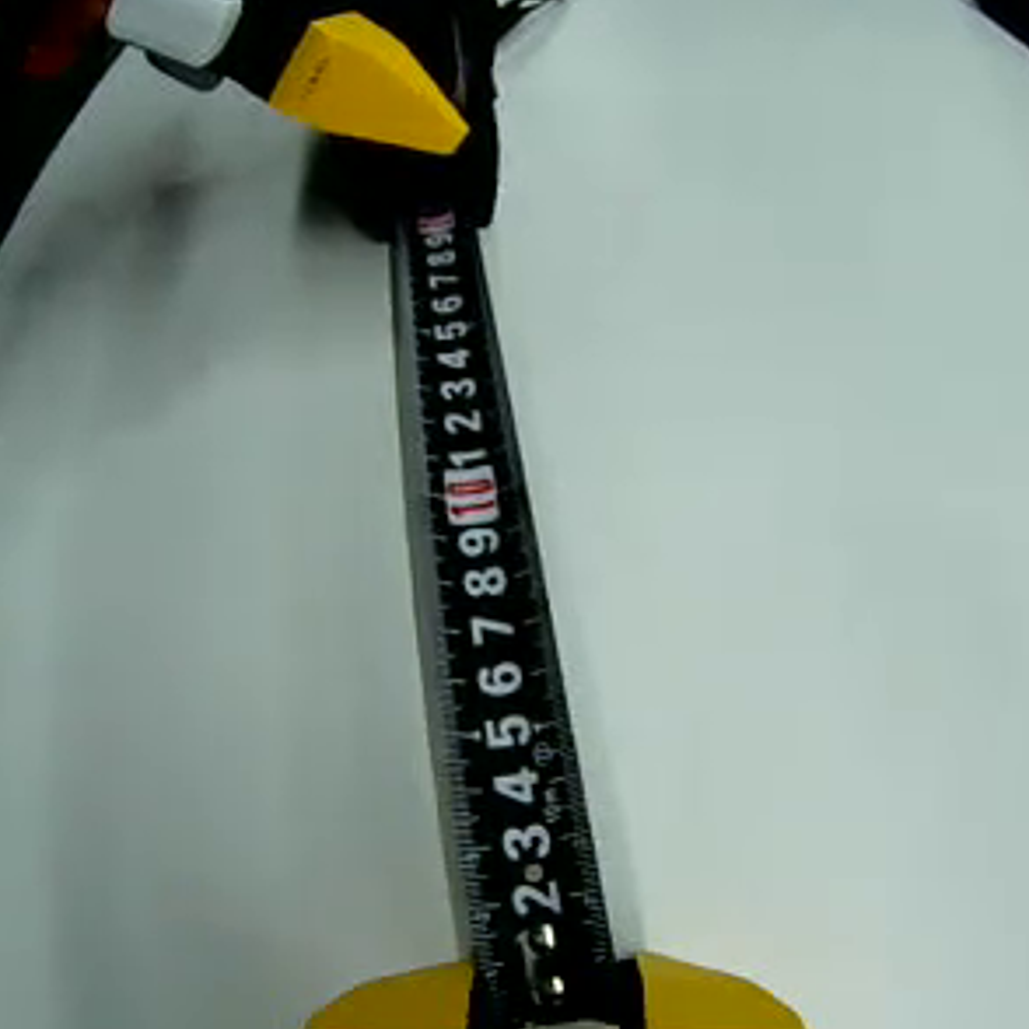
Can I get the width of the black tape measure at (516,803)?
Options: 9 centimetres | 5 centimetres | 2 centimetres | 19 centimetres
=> 2 centimetres
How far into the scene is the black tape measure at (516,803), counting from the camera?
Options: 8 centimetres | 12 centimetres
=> 12 centimetres
